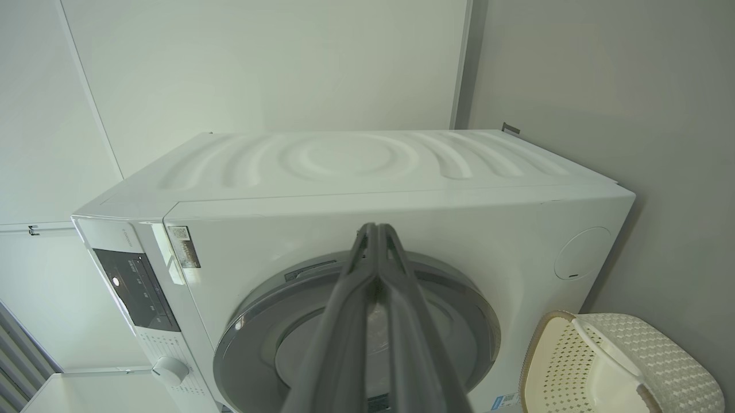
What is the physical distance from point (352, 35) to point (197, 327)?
0.761 m

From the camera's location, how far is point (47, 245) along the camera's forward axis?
882mm

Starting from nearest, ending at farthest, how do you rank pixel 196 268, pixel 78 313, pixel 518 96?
pixel 196 268 < pixel 518 96 < pixel 78 313

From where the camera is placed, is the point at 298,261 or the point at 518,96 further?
the point at 518,96

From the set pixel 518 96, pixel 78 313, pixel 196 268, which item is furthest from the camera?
pixel 78 313

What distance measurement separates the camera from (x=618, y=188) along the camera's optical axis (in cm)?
40.1

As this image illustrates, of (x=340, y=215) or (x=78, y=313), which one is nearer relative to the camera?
(x=340, y=215)

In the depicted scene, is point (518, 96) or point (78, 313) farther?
point (78, 313)

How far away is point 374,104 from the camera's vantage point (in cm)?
84.9

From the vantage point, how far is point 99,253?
331 mm

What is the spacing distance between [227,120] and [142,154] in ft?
0.900

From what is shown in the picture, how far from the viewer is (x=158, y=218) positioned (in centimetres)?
32.2

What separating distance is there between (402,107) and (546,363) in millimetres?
721

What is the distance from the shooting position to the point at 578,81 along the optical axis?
0.457 meters

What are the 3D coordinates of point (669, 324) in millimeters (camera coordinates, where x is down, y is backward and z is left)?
(160, -357, -407)

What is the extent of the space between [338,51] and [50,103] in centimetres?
78.9

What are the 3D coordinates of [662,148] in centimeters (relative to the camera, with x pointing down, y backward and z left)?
(-7.3, -34.7, -38.2)

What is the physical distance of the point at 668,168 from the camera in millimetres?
344

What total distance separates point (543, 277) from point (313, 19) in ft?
2.596

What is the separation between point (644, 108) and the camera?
0.363 metres

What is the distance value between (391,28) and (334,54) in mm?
171

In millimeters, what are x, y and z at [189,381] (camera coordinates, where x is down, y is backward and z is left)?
(290, -454, 288)

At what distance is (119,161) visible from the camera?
0.815 metres
